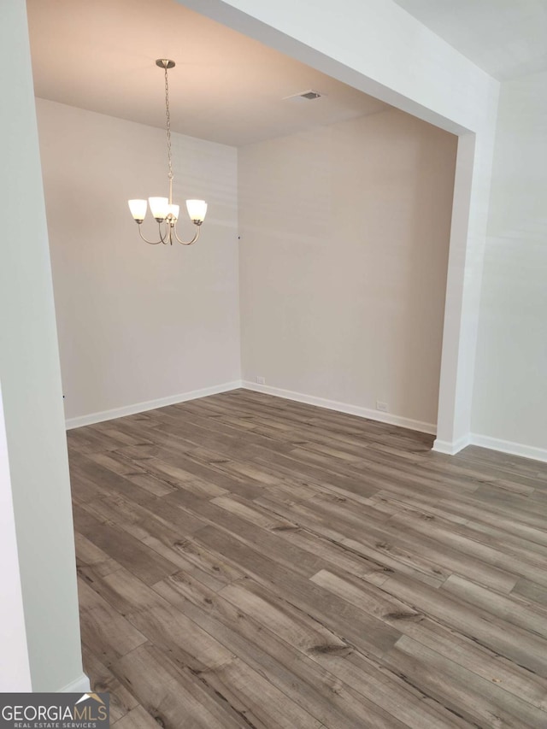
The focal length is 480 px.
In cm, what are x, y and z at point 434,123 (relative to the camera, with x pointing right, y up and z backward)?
(107, 161, -321)

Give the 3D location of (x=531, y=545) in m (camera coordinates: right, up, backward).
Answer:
(1.43, -1.00, -2.67)

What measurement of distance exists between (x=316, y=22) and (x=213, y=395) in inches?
167

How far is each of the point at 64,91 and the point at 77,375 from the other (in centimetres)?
240

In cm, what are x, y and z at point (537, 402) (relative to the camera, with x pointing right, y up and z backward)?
(205, -30, -374)

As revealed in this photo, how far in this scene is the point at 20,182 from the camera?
133 cm

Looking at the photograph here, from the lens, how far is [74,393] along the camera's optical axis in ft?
15.0

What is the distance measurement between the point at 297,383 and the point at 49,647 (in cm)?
415

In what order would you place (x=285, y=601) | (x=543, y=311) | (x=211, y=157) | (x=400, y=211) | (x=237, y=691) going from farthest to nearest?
(x=211, y=157) > (x=400, y=211) > (x=543, y=311) > (x=285, y=601) > (x=237, y=691)

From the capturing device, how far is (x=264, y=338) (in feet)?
19.0

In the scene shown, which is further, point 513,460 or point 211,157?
point 211,157

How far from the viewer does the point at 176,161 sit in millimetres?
5055

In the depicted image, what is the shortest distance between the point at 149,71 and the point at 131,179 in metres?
1.48

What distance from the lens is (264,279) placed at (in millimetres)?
5648

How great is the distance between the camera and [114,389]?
487 centimetres

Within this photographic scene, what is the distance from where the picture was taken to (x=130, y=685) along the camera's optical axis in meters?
1.75

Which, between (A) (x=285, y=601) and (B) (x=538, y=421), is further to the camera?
(B) (x=538, y=421)

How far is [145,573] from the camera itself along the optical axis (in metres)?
2.40

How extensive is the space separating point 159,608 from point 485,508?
2087mm

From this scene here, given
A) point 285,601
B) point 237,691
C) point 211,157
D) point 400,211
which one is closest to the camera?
point 237,691

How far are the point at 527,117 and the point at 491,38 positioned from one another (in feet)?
2.92

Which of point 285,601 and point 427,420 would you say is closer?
point 285,601

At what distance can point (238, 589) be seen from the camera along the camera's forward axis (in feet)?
7.47
